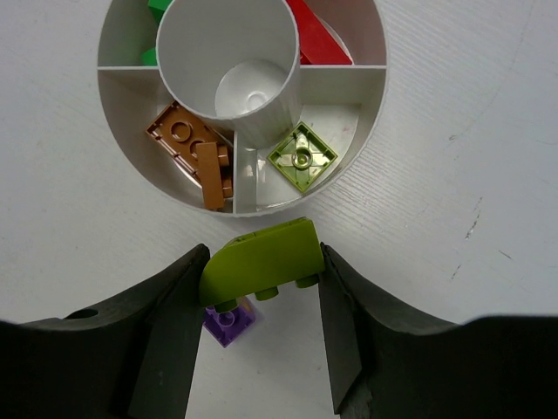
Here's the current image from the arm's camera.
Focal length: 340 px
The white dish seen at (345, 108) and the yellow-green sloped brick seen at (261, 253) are 14.6 centimeters apart.
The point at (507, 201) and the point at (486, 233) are 2.9 centimeters apart.
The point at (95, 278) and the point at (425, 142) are 28.3 centimeters apart.
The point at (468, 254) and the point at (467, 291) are 2.8 centimeters apart.
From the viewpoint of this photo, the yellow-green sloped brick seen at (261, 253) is 12.2 centimeters away.
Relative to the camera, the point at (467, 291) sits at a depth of 25.9 centimeters.
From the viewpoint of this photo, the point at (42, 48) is 27.2 centimeters away.
